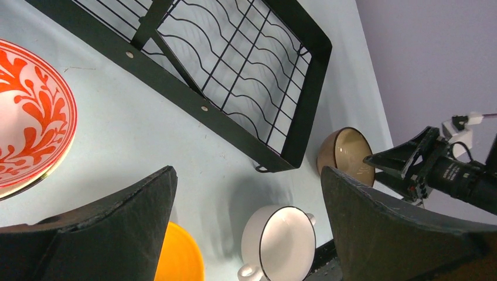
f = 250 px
<question>Say whether the tan bowl at column 346, row 148 is less than 0.8 meters from the pincer tips. Yes or no?</question>
<answer>Yes</answer>
<question>I need the distance from the fingertips to the red-patterned bowl at column 38, row 114. Reply in plain English.</question>
<answer>roughly 0.21 meters</answer>
